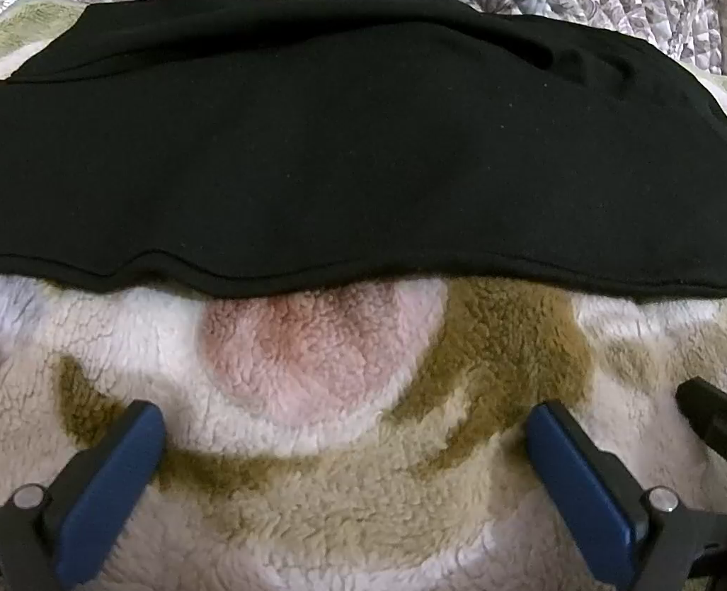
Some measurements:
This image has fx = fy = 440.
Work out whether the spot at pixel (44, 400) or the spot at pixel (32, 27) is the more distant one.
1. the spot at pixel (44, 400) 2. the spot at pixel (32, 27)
2.
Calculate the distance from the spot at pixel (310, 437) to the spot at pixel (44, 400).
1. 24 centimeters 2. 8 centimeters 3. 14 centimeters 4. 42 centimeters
2.
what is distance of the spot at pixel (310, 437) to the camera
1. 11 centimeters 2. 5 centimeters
1.
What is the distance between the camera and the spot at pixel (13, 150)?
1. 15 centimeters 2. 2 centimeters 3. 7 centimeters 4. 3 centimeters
1.
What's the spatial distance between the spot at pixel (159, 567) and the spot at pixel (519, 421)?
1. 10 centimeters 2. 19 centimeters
1.
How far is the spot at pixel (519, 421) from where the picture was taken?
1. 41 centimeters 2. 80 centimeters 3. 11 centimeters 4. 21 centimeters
3.
